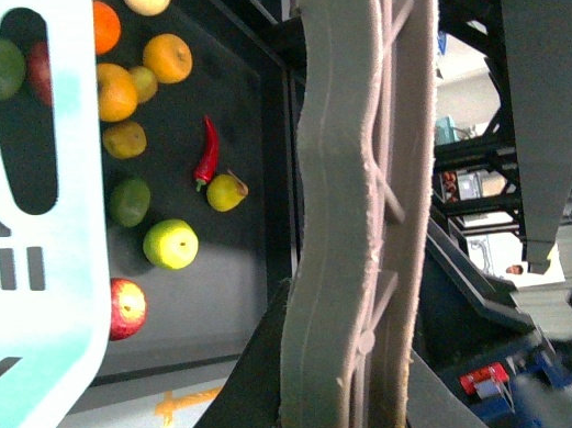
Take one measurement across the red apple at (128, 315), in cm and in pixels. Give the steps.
Actual size ≈ 7.4 cm
Edges: (128, 337), (129, 280)
Apparent size = √((129 − 128)² + (337 − 280)²) = 57 px
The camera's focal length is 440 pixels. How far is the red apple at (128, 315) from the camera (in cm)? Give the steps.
Distance = focal length × actual size / apparent size = 440 × 7.4 / 57 = 57.1 cm
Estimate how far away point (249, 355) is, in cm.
7.4
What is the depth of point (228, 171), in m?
0.838
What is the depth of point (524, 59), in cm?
44.5
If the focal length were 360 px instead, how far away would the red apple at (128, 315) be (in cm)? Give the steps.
Distance = focal length × actual size / apparent size = 360 × 7.4 / 57 = 46.7 cm
